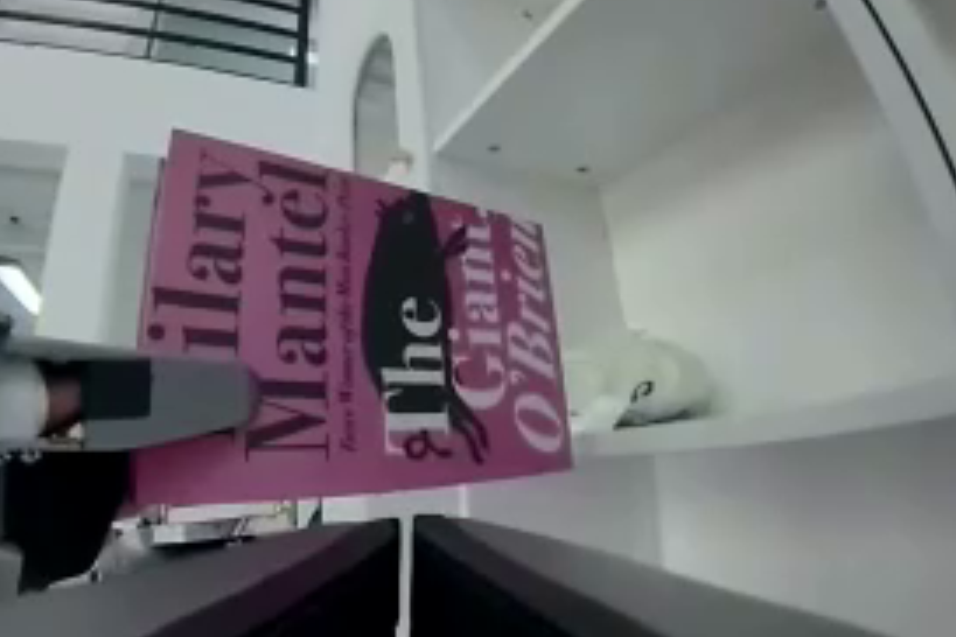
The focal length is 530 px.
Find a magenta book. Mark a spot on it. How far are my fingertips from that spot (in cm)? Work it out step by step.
Where the fingertips would meet: at (380, 513), depth ≈ 10.7 cm
Magenta book: at (390, 320), depth ≈ 25.8 cm
Forward = object depth - fingertip depth = 25.8 - 10.7 = 15.1 cm
Right of the fingertips ≈ -0.4 cm
Down from the fingertips ≈ -2.5 cm
Distance = √(forward² + right² + down²) = √(15.1² + (-0.4)² + (-2.5)²) = 15.3 cm
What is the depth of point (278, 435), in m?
0.211
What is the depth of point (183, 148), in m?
0.231
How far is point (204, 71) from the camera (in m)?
2.041
